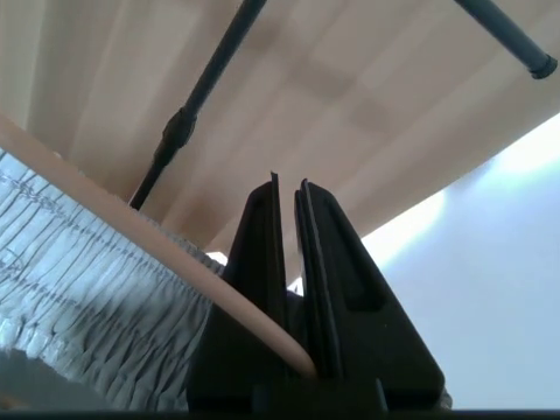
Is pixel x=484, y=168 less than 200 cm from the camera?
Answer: Yep.
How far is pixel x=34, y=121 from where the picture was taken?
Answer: I'd say 84.4 cm.
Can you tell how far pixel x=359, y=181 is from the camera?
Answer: Estimated at 109.1 cm.
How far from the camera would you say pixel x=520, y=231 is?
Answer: 81.5 cm from the camera.
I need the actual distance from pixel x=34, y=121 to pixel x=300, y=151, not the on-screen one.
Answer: They're about 64.8 cm apart.
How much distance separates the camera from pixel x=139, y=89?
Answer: 78.7 cm from the camera.
